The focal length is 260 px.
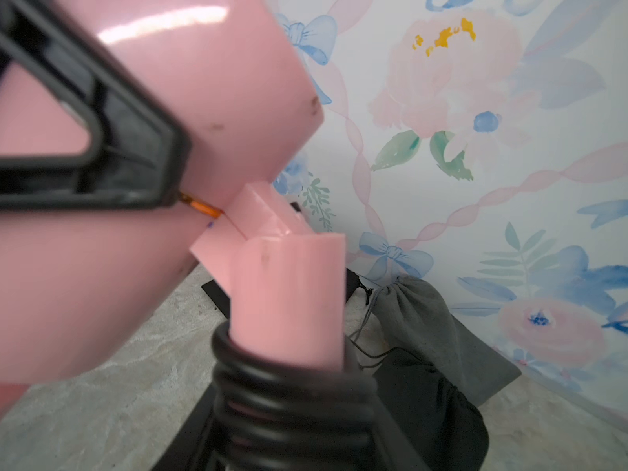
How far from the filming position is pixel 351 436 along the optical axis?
2.49 inches

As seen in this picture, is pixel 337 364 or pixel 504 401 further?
pixel 504 401

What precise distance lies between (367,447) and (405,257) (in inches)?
19.02

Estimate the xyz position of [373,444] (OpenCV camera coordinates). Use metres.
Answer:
(0.013, 0.045, 0.062)

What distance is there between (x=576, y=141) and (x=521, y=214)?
0.324ft

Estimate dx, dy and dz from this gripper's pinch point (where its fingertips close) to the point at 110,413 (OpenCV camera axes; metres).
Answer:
(-0.263, 0.170, 0.234)

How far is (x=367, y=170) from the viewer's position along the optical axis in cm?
47.7

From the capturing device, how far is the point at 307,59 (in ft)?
1.461

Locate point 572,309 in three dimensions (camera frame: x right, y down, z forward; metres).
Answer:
(0.389, 0.105, 0.434)

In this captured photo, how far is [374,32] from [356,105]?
9.1 cm

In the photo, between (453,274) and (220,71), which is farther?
(453,274)

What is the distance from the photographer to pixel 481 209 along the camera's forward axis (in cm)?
42.6

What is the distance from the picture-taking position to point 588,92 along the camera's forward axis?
0.325 m

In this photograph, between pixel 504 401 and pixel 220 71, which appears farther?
pixel 504 401

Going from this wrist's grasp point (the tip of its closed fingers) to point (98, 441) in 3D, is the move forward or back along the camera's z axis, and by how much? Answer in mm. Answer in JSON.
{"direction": "forward", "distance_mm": 212}

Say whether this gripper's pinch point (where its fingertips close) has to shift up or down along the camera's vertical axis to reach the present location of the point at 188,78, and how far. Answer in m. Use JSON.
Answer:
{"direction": "up", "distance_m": 0.084}

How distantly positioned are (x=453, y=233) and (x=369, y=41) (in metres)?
0.309

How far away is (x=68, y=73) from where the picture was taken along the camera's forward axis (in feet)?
0.168

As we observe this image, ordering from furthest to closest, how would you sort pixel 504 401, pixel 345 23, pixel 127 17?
pixel 504 401, pixel 345 23, pixel 127 17

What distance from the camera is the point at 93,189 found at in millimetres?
56

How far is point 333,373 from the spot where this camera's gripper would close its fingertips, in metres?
0.038

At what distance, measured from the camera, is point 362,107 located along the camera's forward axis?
43.7 cm

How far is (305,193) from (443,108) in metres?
0.273

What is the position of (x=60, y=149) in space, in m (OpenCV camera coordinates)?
(-0.058, -0.018, 0.055)

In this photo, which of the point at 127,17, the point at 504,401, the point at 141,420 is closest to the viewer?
the point at 127,17

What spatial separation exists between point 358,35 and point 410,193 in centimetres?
23.9

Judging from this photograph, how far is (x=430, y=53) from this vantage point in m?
0.370
